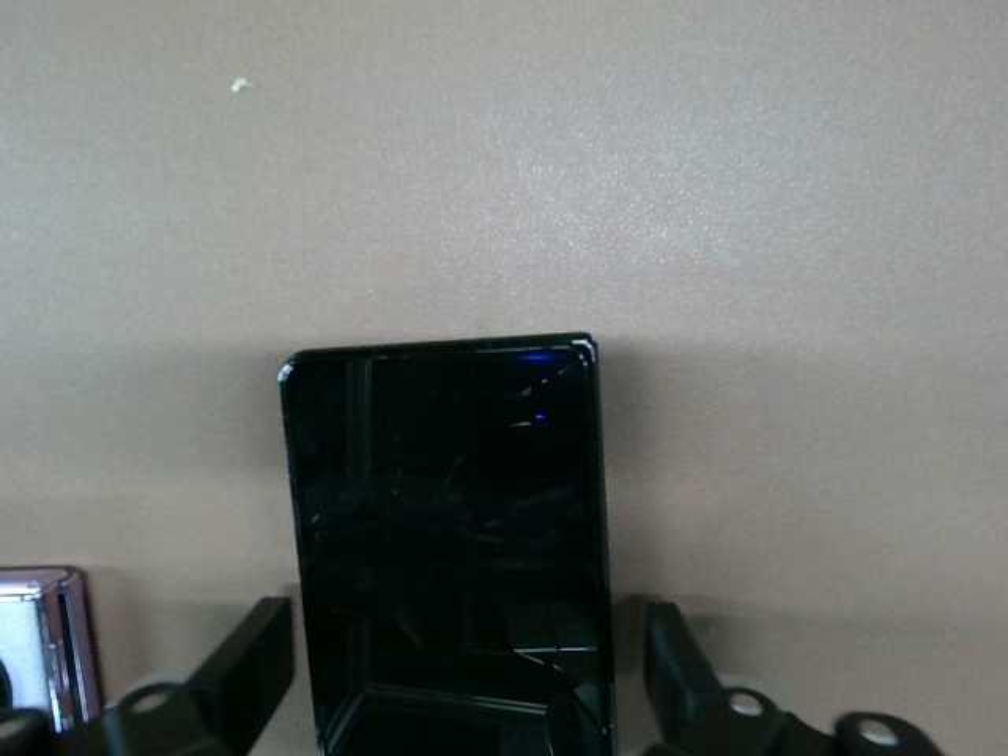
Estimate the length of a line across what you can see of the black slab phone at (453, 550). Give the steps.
True size ≈ 6.9 cm
Edges: (299, 558), (606, 544)
Apparent size = sqrt((606 - 299)^2 + (558 - 544)^2) = 307 px
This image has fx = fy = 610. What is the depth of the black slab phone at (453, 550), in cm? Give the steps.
Depth = focal length * true size / apparent size = 610 * 6.9 / 307 = 13.7 cm
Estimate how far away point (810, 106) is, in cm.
13.0
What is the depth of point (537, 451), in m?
0.131
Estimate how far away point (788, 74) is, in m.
0.130
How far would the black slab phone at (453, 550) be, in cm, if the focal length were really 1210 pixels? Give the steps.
Depth = focal length * true size / apparent size = 1210 * 6.9 / 307 = 27.2 cm
